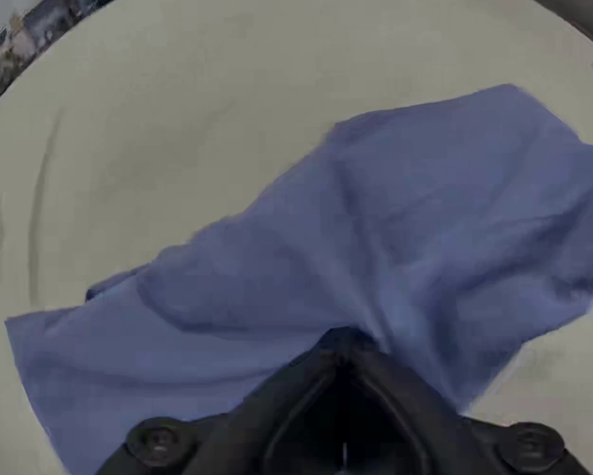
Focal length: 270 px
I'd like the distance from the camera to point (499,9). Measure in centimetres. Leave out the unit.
25.5
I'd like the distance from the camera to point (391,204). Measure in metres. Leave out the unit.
0.114
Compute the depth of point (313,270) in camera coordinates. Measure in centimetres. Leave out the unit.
11.4
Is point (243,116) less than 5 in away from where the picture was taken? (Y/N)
N.
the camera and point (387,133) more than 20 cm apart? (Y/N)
N.
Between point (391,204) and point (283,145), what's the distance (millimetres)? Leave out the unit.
106
